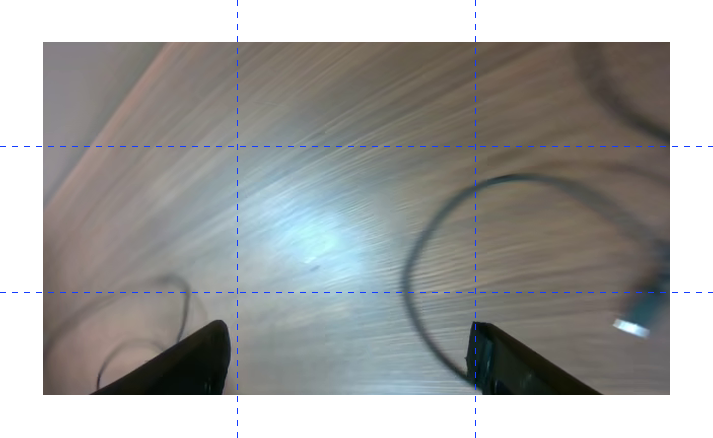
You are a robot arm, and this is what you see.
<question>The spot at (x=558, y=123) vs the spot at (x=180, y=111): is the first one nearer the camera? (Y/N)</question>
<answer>Y.</answer>
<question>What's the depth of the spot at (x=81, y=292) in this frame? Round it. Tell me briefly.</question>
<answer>65 cm, roughly.</answer>
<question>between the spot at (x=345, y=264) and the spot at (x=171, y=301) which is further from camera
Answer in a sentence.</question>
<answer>The spot at (x=171, y=301) is the farther one.</answer>
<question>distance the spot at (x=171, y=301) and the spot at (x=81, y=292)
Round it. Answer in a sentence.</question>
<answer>My estimate is 33 cm.</answer>
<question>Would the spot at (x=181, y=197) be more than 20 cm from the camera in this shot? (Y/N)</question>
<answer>Y.</answer>
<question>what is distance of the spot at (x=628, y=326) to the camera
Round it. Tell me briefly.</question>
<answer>Approximately 20 cm.</answer>
